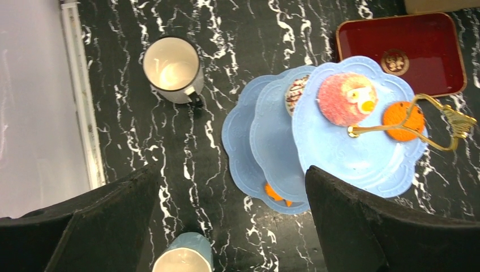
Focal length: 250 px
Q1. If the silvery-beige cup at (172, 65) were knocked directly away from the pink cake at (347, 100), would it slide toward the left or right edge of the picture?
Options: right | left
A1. left

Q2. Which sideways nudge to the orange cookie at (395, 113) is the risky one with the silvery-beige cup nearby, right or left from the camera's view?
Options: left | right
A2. left

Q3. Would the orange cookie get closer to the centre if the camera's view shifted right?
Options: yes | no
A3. yes

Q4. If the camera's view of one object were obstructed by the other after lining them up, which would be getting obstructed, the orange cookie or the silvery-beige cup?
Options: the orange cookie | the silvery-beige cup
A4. the silvery-beige cup

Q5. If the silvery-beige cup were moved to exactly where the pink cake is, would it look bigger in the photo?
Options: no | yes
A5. yes

